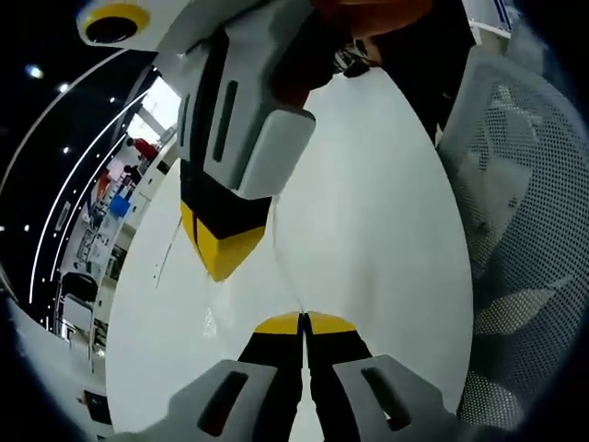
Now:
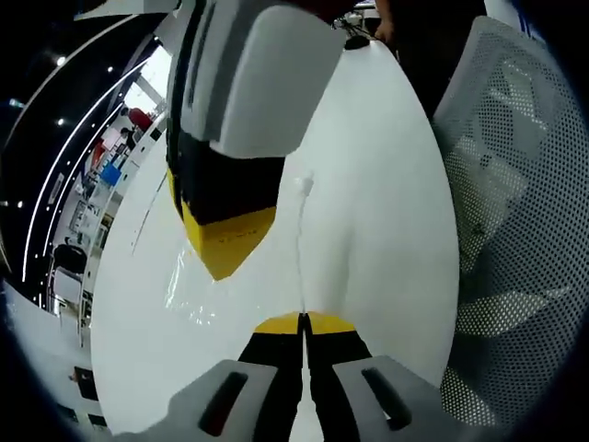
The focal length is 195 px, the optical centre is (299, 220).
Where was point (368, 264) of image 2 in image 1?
[396, 275]
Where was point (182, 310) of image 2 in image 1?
[222, 336]
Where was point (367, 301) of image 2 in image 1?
[399, 305]
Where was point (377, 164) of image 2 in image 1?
[393, 189]
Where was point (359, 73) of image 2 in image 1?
[362, 99]
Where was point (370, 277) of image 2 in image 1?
[399, 285]
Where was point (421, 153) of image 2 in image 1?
[429, 174]
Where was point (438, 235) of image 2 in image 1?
[450, 242]
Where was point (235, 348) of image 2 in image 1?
hidden
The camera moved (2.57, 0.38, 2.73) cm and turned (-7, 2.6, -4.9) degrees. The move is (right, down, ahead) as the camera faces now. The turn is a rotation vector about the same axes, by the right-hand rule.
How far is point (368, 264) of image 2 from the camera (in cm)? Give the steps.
Same point in image 1: (396, 275)
Lens distortion: too large to triangulate
Depth by eye ≈ 14.4 cm
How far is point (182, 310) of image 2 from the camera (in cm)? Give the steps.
Same point in image 1: (222, 336)
Lens distortion: too large to triangulate
Depth by eye ≈ 19.9 cm
